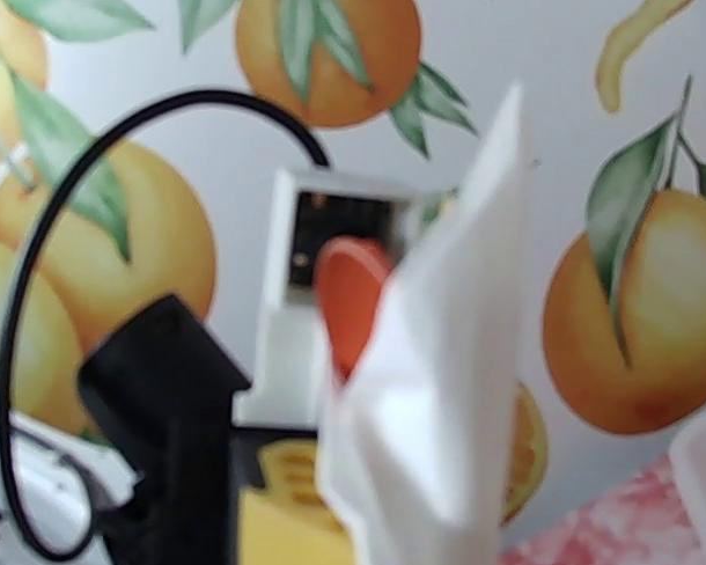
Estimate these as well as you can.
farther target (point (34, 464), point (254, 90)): point (254, 90)
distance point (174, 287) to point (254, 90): 20.8 centimeters
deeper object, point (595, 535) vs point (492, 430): point (595, 535)
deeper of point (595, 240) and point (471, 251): point (595, 240)
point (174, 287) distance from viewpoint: 75.2 centimeters
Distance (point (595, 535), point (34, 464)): 52.6 centimeters
